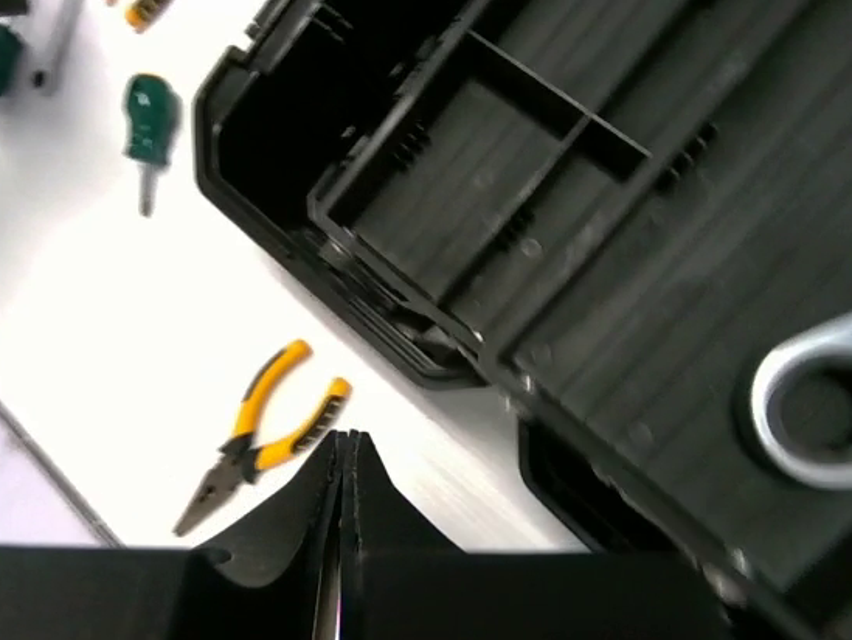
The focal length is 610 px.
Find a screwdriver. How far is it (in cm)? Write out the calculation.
Position in the image: (151, 101)
Endpoints: (152, 75), (152, 213)
Apparent span = 213 - 75 = 138 px
Real span ≈ 9.5 cm
Depth = focal length · real span / apparent span = 610 · 9.5 / 138 = 42.0 cm
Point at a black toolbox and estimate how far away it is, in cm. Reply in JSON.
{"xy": [576, 205], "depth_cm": 22.7}
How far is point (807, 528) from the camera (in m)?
0.15
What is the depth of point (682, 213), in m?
0.16
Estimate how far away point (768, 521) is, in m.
0.15
